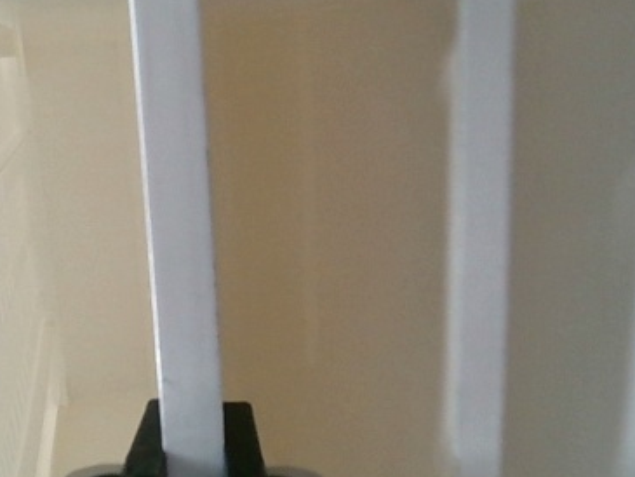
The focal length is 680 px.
deeper object, the spot at pixel 308,399 vs the spot at pixel 369,40 = the spot at pixel 308,399
deeper object, the spot at pixel 133,453 vs the spot at pixel 110,352 = the spot at pixel 110,352
deeper object, the spot at pixel 404,251 vs the spot at pixel 171,58 = the spot at pixel 404,251
camera-to-spot at pixel 503,251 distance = 6.1 inches
